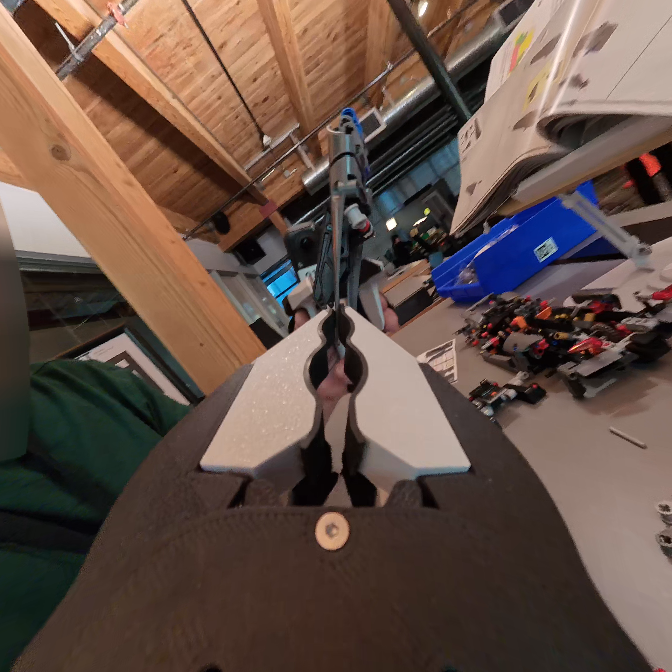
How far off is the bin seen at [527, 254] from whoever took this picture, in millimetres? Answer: Looks like 556 millimetres.
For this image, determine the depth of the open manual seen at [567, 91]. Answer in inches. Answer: Somewhere near 9.0 inches.
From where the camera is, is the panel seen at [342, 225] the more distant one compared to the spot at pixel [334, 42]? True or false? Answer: false
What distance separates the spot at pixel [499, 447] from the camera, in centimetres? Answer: It's about 6.8 centimetres away.
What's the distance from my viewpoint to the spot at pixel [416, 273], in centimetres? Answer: Roughly 188.0 centimetres from the viewpoint.
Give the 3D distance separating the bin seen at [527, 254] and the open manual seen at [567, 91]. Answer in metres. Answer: I'd say 0.381 metres.
